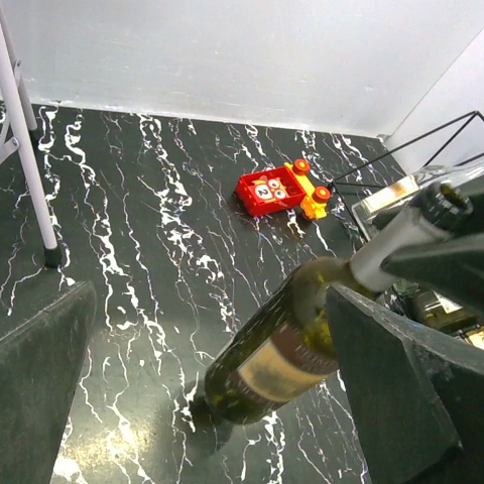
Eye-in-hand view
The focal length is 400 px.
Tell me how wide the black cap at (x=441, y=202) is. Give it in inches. Somewhere near 1.0in.
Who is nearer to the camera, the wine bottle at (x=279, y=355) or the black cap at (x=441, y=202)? Should be the black cap.
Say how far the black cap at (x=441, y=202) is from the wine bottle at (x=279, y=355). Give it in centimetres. I'd say 15.2cm.
